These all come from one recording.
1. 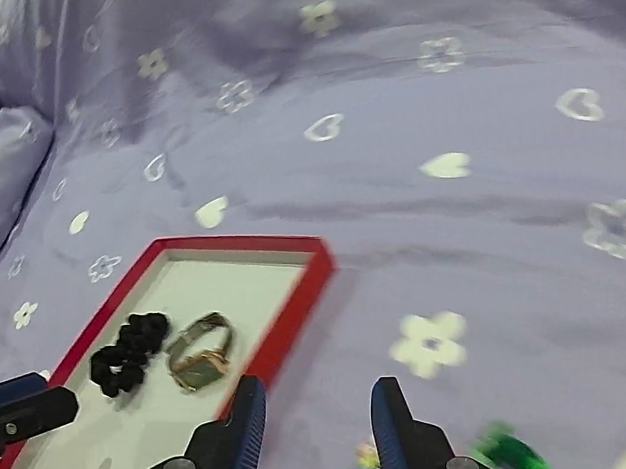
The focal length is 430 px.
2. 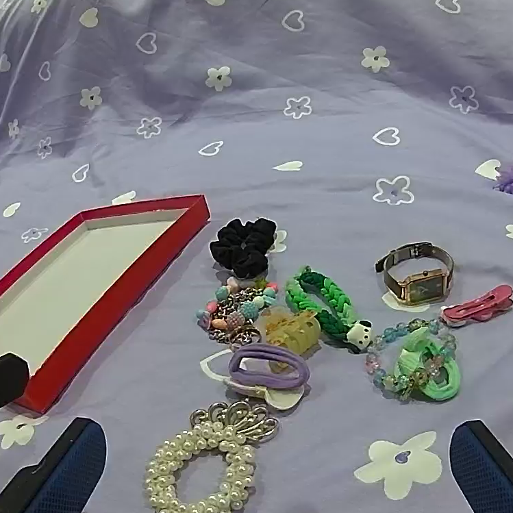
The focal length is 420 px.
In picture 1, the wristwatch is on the left.
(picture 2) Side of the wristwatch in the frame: right.
